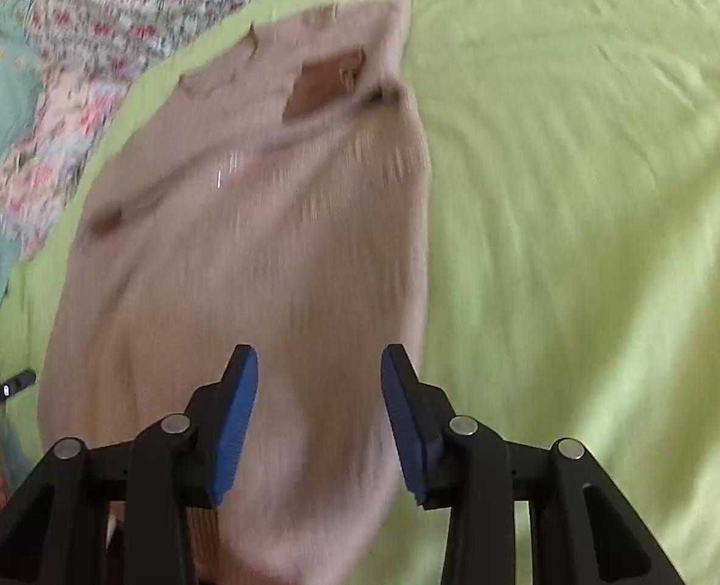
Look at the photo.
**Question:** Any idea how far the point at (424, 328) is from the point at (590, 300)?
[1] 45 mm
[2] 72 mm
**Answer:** 2

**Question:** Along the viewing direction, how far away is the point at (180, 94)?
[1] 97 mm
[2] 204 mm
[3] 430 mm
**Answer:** 3

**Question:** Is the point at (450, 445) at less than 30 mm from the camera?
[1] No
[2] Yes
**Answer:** 1

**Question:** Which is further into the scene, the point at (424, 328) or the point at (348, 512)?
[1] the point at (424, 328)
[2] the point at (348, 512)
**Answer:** 1

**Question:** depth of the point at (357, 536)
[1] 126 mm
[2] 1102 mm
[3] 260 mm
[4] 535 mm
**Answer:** 1

